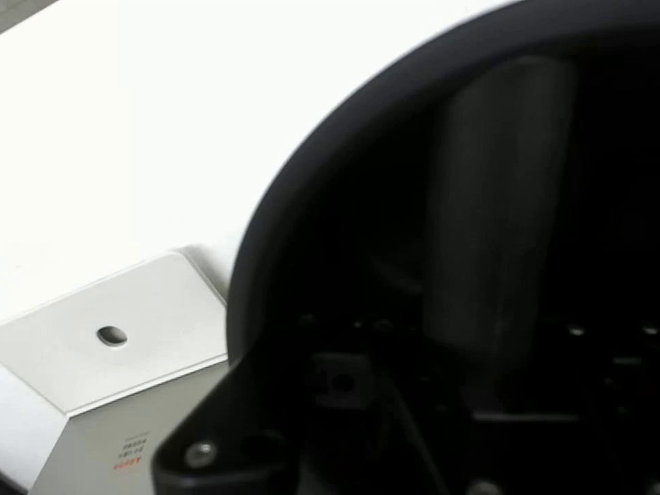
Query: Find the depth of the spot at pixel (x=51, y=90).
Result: 0.306 m
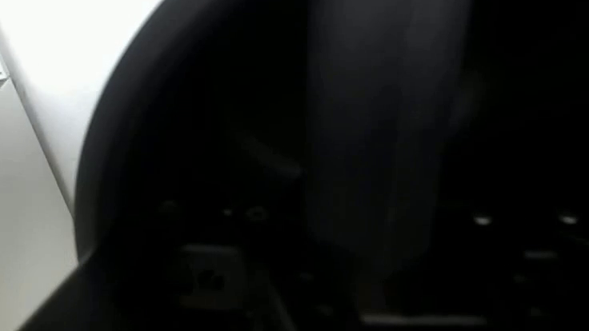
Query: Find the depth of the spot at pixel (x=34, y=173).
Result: 0.469 m
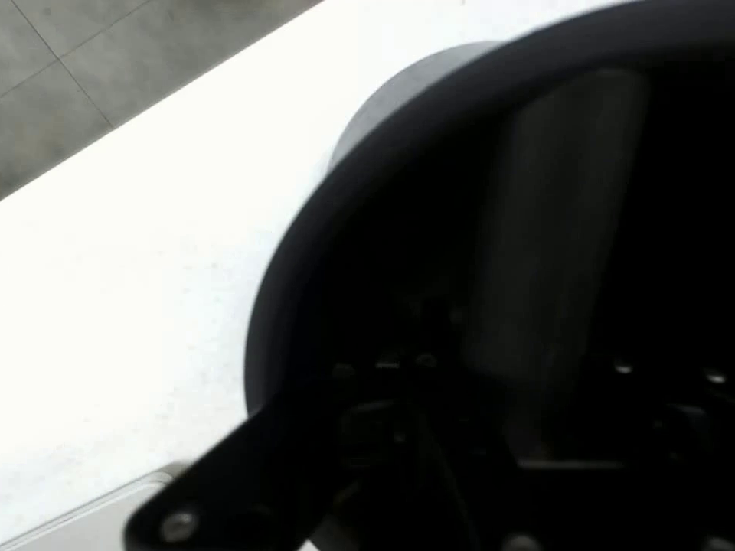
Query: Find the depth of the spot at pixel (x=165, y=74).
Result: 1.071 m
